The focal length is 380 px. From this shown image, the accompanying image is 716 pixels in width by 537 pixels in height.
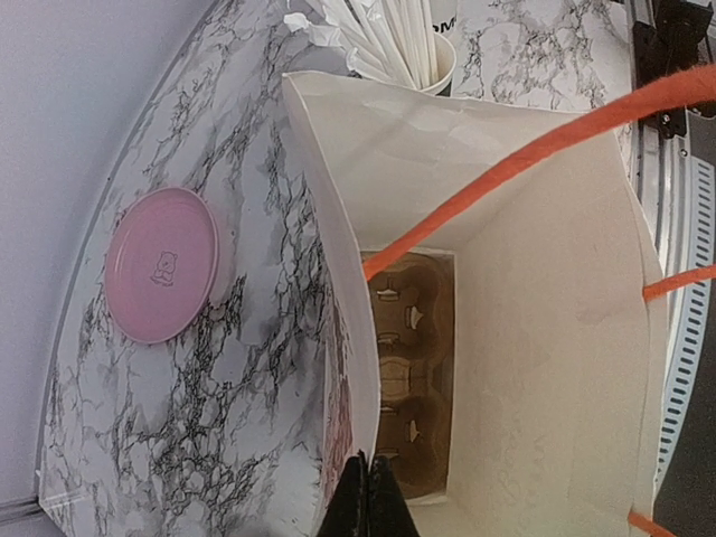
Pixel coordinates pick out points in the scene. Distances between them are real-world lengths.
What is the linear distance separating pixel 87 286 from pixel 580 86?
73.9cm

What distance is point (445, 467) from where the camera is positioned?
288mm

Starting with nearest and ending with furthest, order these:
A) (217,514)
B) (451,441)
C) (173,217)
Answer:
(451,441), (217,514), (173,217)

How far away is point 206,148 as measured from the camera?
1.531 ft

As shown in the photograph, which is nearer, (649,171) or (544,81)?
(649,171)

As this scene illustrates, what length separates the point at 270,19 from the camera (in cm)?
50.3

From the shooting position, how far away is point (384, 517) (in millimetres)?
64

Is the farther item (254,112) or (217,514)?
(254,112)

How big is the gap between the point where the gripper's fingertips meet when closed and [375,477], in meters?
0.01

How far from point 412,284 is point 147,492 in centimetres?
43.8

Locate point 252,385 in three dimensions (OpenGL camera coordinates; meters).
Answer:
(-0.121, -0.118, -0.384)

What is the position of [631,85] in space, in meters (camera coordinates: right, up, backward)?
(0.338, 0.242, -0.355)

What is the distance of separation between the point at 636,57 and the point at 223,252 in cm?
59.9

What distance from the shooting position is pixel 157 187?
0.47m

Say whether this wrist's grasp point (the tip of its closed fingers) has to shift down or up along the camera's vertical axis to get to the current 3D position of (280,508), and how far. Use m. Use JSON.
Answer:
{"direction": "down", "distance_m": 0.198}

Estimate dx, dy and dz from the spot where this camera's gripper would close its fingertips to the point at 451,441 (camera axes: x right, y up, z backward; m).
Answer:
(0.071, -0.085, -0.197)

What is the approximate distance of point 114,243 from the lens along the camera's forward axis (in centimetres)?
44.3

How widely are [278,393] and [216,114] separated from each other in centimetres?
38.6

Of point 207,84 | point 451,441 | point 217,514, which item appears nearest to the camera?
point 451,441

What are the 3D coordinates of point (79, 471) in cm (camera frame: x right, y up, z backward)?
(-44.3, -30.4, -41.7)

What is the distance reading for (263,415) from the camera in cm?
37.4

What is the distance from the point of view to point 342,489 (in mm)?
75

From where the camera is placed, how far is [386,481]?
78 mm

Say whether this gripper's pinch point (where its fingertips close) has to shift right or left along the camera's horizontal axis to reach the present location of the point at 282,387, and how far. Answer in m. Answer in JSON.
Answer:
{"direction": "left", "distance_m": 0.087}

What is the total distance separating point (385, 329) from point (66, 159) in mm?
545

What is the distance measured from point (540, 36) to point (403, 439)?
20.00 inches

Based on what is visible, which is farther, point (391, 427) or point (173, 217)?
point (173, 217)
